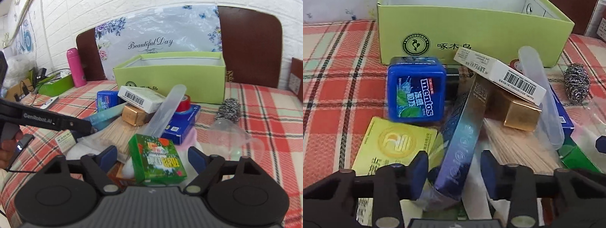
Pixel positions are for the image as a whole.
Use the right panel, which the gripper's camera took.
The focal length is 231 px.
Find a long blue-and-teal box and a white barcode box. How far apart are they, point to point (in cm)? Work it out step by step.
Long blue-and-teal box: at (462, 134), depth ≈ 17.7 cm
White barcode box: at (500, 77), depth ≈ 19.6 cm
Difference in the image plane ≈ 5.7 cm
Depth difference = 19.6 − 17.7 = 1.9 cm
Straight-line distance = √(difference in the image plane² + depth difference²) = √(5.7² + 1.9²) = 6.0 cm
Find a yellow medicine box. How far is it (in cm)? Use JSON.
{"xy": [392, 148], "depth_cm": 19.5}
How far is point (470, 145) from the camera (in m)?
0.174
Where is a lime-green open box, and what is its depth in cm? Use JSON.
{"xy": [474, 25], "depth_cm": 27.8}
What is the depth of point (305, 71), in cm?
26.8
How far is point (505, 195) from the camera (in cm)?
9.4
